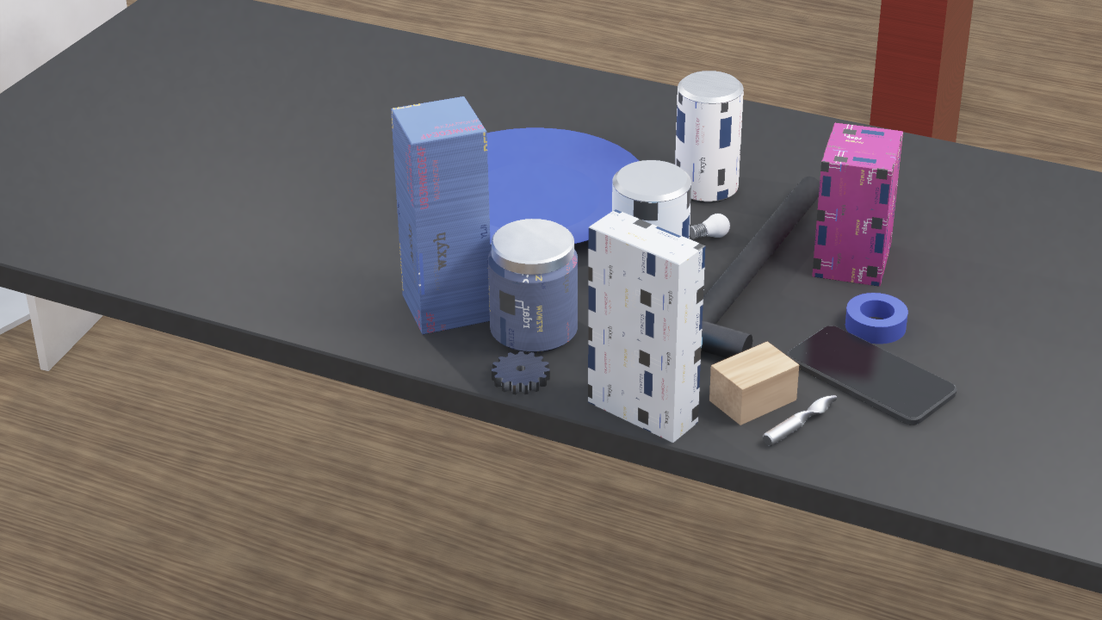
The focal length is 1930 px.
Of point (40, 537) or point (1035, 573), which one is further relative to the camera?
point (40, 537)

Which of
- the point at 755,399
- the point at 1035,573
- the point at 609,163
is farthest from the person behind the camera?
the point at 609,163

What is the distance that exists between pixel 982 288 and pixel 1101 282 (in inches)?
4.57

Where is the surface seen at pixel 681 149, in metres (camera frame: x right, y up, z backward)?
(0.133, 0.163, -1.963)

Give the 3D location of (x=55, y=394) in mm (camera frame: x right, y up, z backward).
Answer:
(-734, -126, -2861)

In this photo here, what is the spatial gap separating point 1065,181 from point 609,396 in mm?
625

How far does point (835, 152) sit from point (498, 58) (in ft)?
1.893

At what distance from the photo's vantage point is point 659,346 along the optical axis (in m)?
1.612

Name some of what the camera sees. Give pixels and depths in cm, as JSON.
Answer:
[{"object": "jar", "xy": [533, 286], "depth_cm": 172.0}, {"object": "gear", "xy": [520, 373], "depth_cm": 172.5}]

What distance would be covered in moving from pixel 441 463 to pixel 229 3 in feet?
2.372

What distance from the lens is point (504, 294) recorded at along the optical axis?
5.692ft

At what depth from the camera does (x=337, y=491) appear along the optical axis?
267.0cm

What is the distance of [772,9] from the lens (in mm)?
3924

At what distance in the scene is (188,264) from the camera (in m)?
1.897

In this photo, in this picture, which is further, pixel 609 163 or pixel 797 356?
pixel 609 163

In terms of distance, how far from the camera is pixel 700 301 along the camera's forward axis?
1.604 metres

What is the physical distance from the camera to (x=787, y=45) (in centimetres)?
378.9

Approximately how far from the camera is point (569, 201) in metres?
1.982
